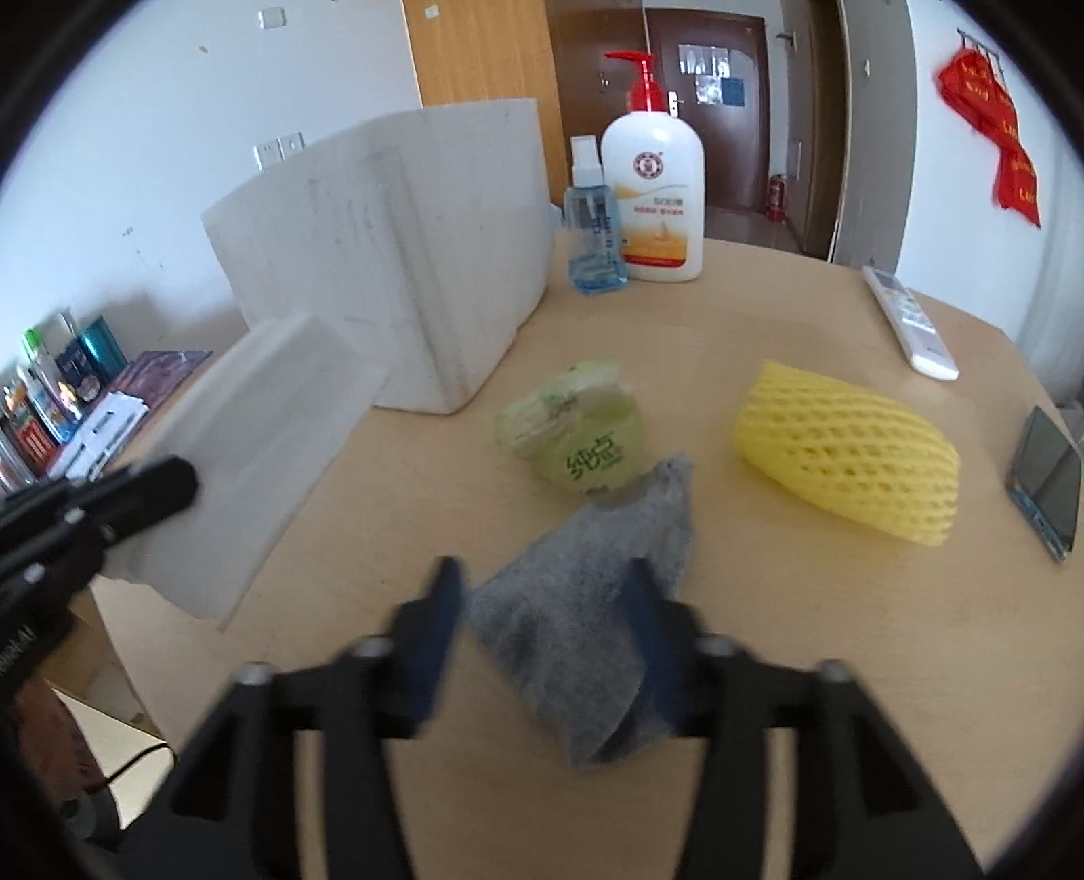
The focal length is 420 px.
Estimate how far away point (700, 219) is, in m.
0.272
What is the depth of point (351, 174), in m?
0.126
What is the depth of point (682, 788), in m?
0.095
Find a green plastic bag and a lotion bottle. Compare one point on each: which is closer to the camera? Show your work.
Green plastic bag: at (577, 429), depth ≈ 15.0 cm
Lotion bottle: at (652, 154), depth ≈ 23.6 cm
Comparison: 15.0 < 23.6
Closer to the camera: green plastic bag
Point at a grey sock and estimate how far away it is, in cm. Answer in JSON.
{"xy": [551, 621], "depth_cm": 12.5}
